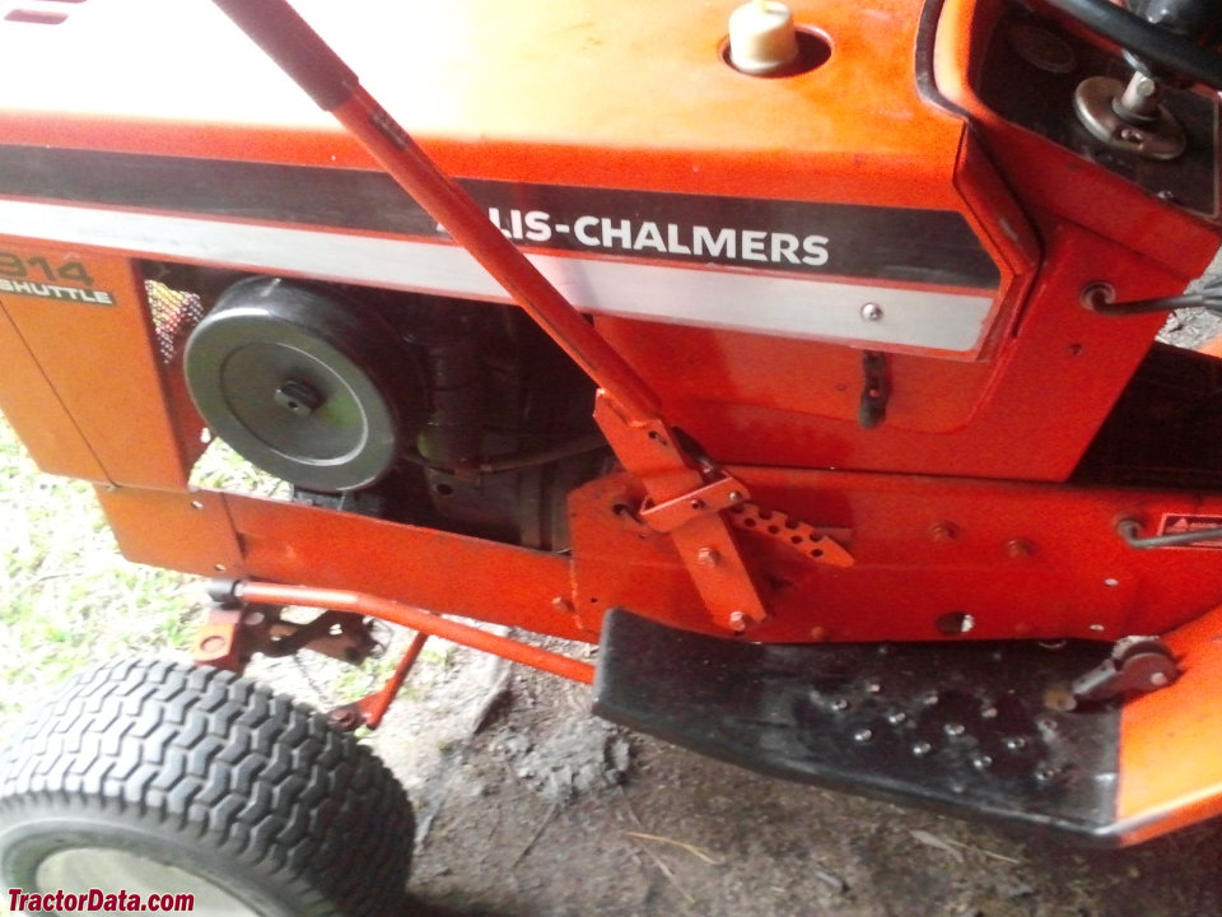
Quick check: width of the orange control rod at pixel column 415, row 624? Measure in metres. 0.02 metres
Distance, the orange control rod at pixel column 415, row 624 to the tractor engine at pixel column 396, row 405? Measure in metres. 0.29 metres
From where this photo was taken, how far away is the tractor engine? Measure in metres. 1.31 metres
